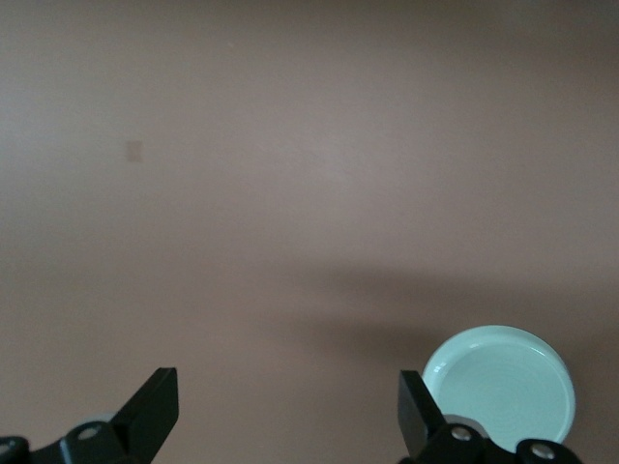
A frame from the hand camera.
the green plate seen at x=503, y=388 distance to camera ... 17.3in
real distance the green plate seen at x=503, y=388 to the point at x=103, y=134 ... 24.2in
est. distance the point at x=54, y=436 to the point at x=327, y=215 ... 21.5in
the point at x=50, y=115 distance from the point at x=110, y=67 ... 4.6in
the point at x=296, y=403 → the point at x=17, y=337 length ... 17.4in
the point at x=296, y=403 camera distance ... 20.0in
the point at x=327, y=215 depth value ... 18.9in
